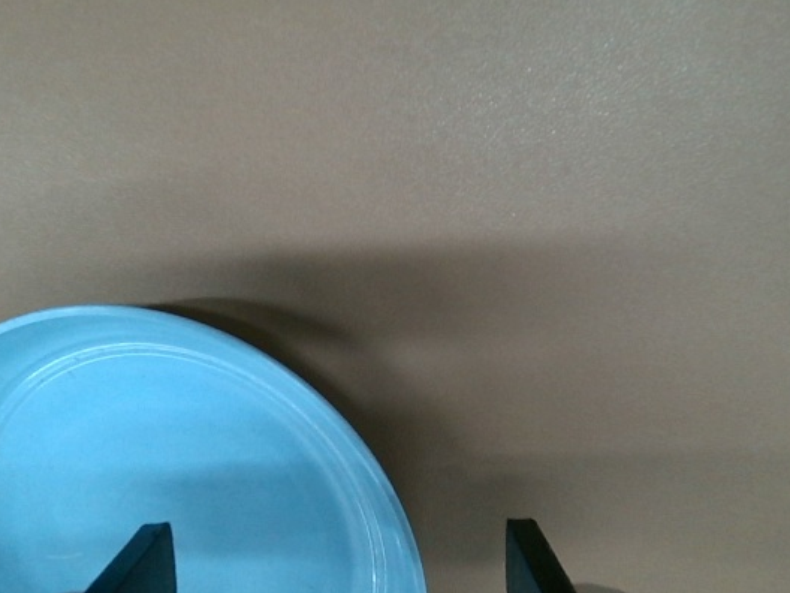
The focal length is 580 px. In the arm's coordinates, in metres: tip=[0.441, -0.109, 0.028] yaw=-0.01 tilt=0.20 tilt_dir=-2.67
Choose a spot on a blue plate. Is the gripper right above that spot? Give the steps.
Blue plate: pixel (78, 426)
Where the gripper would land: (356, 504)
Gap right in the image ≈ -0.102 m
Gap up in the image ≈ 0.018 m
Image right, in the arm's axes = (cos(yaw), sin(yaw)) = (cos(-0.01), sin(-0.01)) = (1.000, -0.010)
Image up, in the arm's axes = (-sin(yaw), cos(yaw)) = (0.010, 1.000)
Move = gap right · image right + gap up · image up = -0.102 · (1.000, -0.010) + 0.018 · (0.010, 1.000) = (-0.102, 0.019) m
New position = tip + move = (0.441, -0.109) + (-0.102, 0.019) = (0.339, -0.090) m
Length of the move = √((-0.102)² + 0.019²) = 0.104 m
Lined up (within 0.02 m)? 0.104 ≥ 0.02, so no
